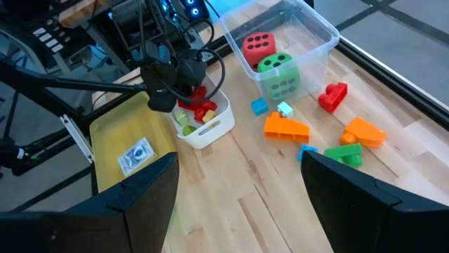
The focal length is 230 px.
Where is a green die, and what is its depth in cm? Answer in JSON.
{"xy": [281, 86], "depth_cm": 47.0}
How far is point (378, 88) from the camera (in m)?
0.499
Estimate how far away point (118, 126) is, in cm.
68.3
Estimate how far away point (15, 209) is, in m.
1.819
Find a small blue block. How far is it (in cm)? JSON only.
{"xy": [259, 106], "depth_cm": 54.9}
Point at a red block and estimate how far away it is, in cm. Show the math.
Location: (330, 99)
Endpoints: (323, 107), (342, 83)
Size in pixels = sqrt((342 - 323)**2 + (107 - 83)**2) = 31 px
Actual size ~ 6.7 cm
Distance = focal length * actual size / size in pixels = 230 * 6.7 / 31 = 49.7 cm
